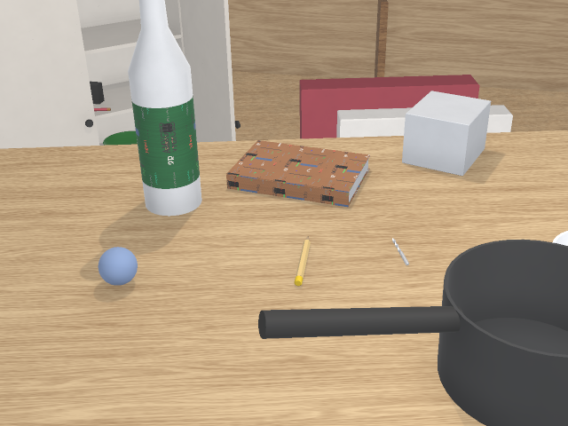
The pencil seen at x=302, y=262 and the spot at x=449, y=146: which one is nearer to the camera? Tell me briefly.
Looks like the pencil seen at x=302, y=262.
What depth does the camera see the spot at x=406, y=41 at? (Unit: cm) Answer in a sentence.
It's roughly 395.3cm from the lens.
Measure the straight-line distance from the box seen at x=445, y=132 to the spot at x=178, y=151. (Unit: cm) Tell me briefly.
About 37.7cm, straight-line.
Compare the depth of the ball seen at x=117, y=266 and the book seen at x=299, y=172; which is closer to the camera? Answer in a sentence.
I'd say the ball.
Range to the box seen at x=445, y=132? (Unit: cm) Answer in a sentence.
It's about 99.3cm away.
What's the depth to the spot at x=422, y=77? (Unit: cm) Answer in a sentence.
I'd estimate 260.6cm.
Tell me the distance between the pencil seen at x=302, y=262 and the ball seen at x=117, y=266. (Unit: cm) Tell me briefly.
approx 20.6cm
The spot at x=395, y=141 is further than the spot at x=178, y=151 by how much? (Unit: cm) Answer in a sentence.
The spot at x=395, y=141 is 23.3cm farther back.
